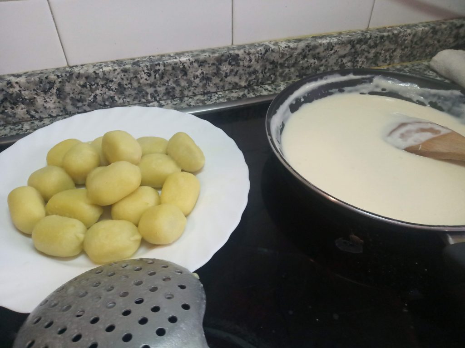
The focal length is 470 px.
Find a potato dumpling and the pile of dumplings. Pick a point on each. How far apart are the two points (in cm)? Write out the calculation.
Potato dumpling: at (111, 240), depth ≈ 41.0 cm
Pile of dumplings: at (110, 188), depth ≈ 43.7 cm
Gap across the image ≈ 4.6 cm
Depth gap = 43.7 - 41.0 = 2.7 cm
Total distance = sqrt(gap across the image^2 + depth gap^2) = sqrt(4.6^2 + 2.7^2) = 5.3 cm
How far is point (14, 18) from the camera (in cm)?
53.6
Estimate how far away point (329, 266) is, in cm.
45.5
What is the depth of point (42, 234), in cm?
41.5
